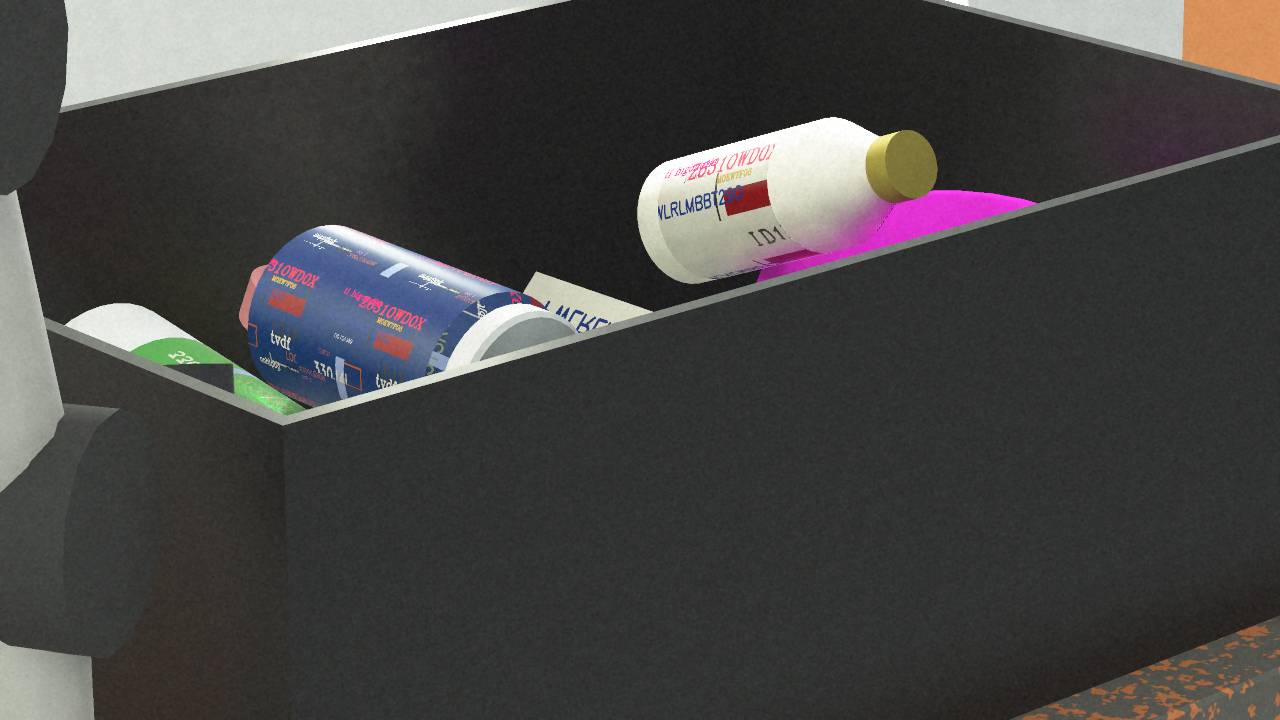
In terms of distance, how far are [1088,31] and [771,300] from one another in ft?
13.518

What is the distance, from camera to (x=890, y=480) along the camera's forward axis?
1772 millimetres

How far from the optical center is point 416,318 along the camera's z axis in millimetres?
1681

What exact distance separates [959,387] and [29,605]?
17.23 inches

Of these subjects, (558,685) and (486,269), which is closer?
(558,685)

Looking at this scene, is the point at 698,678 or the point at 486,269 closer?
the point at 698,678

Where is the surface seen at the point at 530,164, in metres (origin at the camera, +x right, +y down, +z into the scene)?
(-0.053, -0.094, 2.135)

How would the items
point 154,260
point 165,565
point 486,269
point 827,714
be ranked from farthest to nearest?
1. point 486,269
2. point 154,260
3. point 827,714
4. point 165,565

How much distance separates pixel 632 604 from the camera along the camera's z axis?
1691 mm

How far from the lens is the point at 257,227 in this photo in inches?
80.00

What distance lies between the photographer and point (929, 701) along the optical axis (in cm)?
182.0

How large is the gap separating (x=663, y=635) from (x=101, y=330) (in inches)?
13.22

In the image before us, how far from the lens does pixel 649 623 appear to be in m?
1.700

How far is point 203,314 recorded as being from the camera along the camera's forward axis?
2.023 metres

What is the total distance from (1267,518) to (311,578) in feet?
1.748

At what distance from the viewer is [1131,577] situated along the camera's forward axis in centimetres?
188.8

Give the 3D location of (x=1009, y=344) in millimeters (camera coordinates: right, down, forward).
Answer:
(150, -6, 1800)

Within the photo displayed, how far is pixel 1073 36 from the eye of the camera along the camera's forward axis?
6.743ft

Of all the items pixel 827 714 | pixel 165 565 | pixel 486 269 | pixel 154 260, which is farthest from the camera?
pixel 486 269

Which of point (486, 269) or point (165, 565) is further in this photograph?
point (486, 269)

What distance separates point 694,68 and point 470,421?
609mm

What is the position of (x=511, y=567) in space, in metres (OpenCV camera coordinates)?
(-0.048, 0.077, 1.644)

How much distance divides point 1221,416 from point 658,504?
1.068 ft
